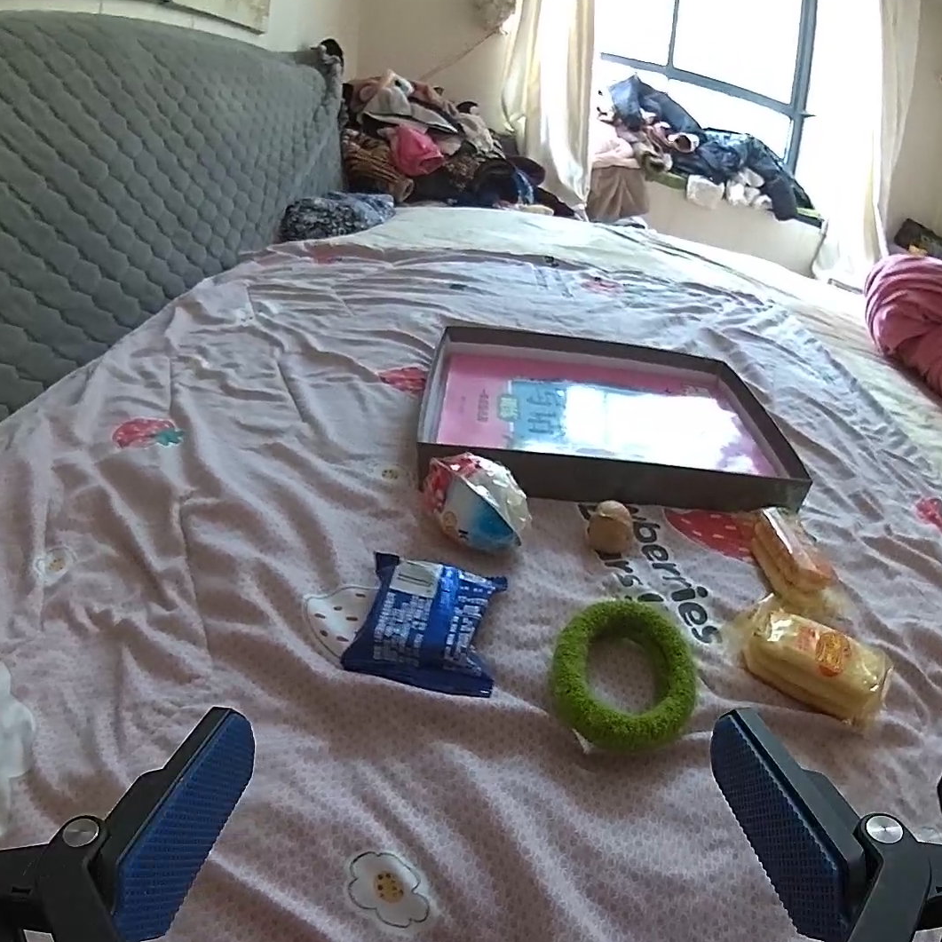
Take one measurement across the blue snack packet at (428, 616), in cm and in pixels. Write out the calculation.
True span ≈ 6.1 cm
Edge pixels: (414, 685), (440, 564)
Span in the image = √((440 − 414)² + (685 − 564)²) = 124 px
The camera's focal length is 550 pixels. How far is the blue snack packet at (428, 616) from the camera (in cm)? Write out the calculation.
Depth = focal length × true span / span in the image = 550 × 6.1 / 124 = 27.1 cm
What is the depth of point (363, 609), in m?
0.276
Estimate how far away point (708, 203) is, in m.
2.262
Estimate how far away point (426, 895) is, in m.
0.174
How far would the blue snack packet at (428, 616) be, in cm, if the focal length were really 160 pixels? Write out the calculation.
Depth = focal length × true span / span in the image = 160 × 6.1 / 124 = 7.9 cm
